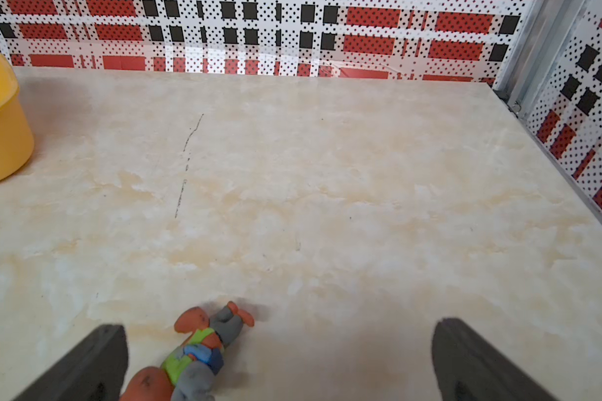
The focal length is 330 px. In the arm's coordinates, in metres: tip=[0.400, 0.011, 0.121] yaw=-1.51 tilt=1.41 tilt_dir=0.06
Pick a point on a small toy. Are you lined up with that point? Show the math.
Small toy: at (169, 390)
Where the gripper would land, going straight down: below the picture
Error right in the picture ~ -0.053 m
Error up in the picture ~ 0.023 m
Picture right, in the arm's axes = (cos(yaw), sin(yaw)) = (cos(-1.51), sin(-1.51)) = (0.061, -0.998)
Picture up, in the arm's axes = (-sin(yaw), cos(yaw)) = (0.998, 0.061)
Move = error right * picture right + error up * picture up = -0.053 * (0.061, -0.998) + 0.023 * (0.998, 0.061) = (0.020, 0.054) m
Goal = tip + move = (0.400, 0.011) + (0.020, 0.054) = (0.420, 0.065) m
Length of the move = sqrt(0.020**2 + 0.054**2) = 0.058 m
Lined up (within 0.02 m)? 0.058 >= 0.02, so no
